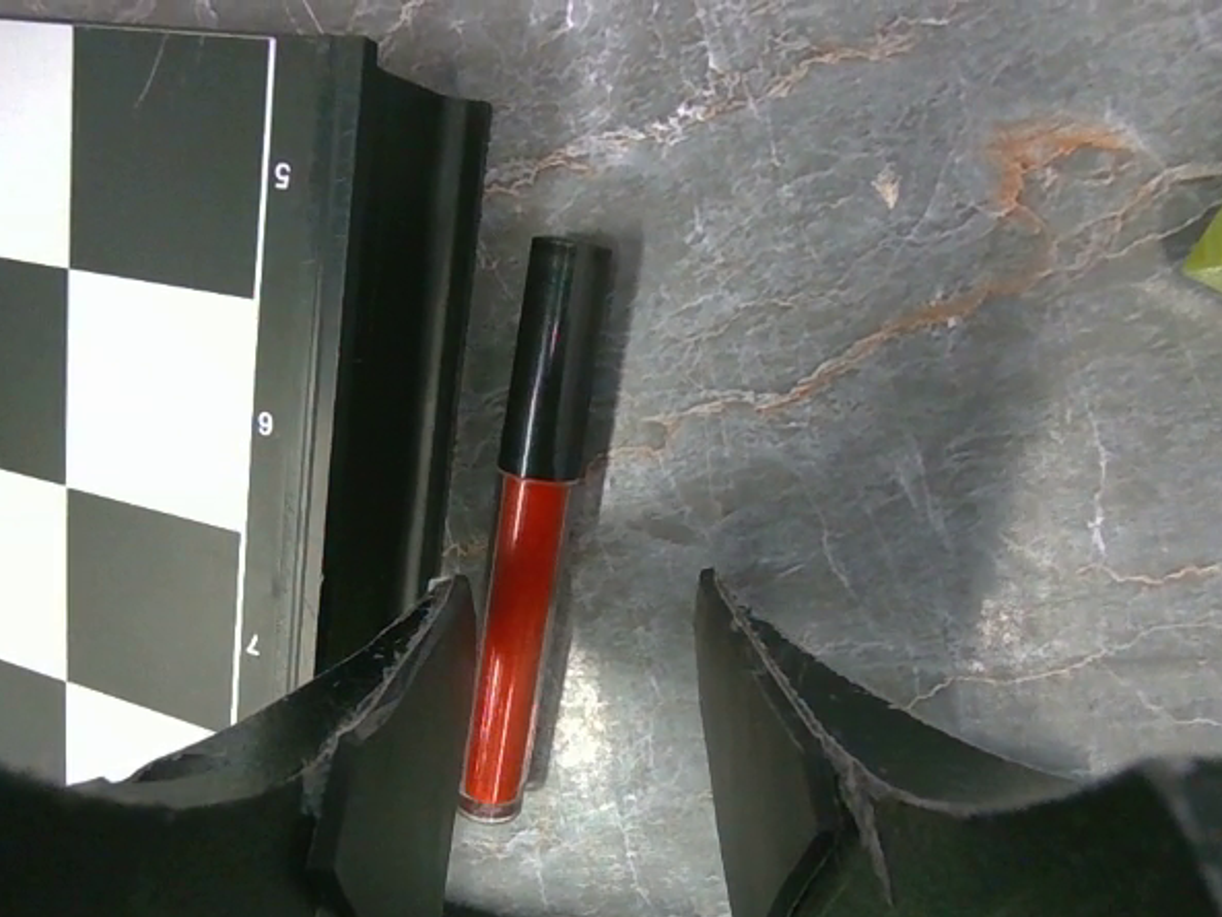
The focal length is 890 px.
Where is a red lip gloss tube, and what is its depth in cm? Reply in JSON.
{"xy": [569, 262], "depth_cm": 13.8}
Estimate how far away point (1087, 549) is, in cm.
13.3
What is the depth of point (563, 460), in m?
0.146
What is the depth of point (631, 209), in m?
0.146
